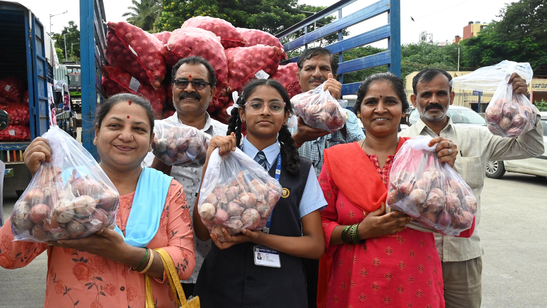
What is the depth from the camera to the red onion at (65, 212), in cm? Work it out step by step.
Opposite edges: (64, 198), (64, 223)
Real size parallel to the image plane ~ 8.0 cm
Apparent size = 223 - 198 = 25 px
Focal length ~ 380 px
Distance = focal length * real size / apparent size = 380 * 8.0 / 25 = 121.6 cm
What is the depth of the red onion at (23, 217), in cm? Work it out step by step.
Opposite edges: (22, 200), (22, 230)
Real size parallel to the image plane ~ 9.8 cm
Apparent size = 230 - 200 = 30 px
Distance = focal length * real size / apparent size = 380 * 9.8 / 30 = 124.1 cm
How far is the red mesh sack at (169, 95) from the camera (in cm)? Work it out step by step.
Opposite edges: (170, 82), (171, 106)
Real size parallel to the image plane ~ 18.8 cm
Apparent size = sqrt((171 - 170)**2 + (106 - 82)**2) = 24 px
Distance = focal length * real size / apparent size = 380 * 18.8 / 24 = 297.7 cm
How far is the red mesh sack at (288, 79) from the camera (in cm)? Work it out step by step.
Opposite edges: (290, 62), (290, 97)
Real size parallel to the image plane ~ 31.5 cm
Apparent size = 97 - 62 = 35 px
Distance = focal length * real size / apparent size = 380 * 31.5 / 35 = 342.0 cm
